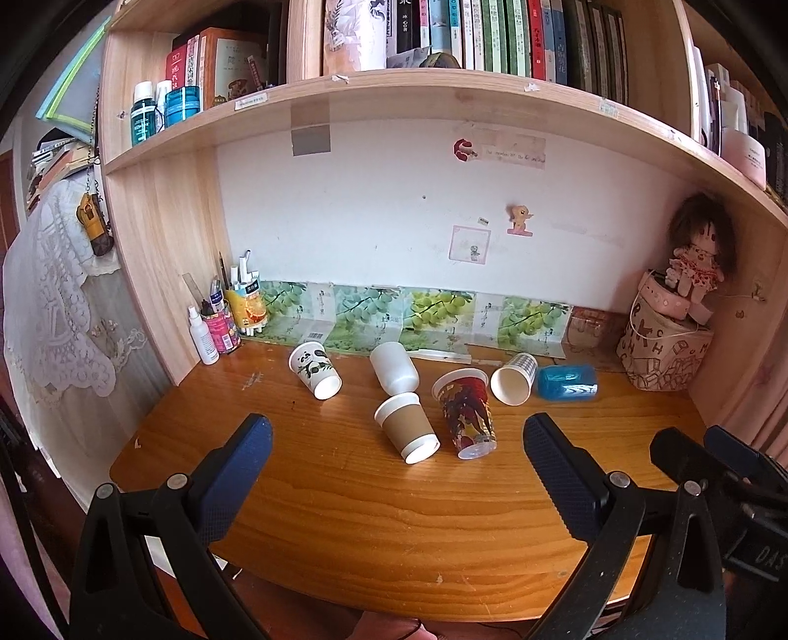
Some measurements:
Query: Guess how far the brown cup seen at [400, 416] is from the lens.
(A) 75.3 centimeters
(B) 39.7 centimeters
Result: B
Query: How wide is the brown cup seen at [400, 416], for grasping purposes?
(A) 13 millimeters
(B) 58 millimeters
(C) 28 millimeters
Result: B
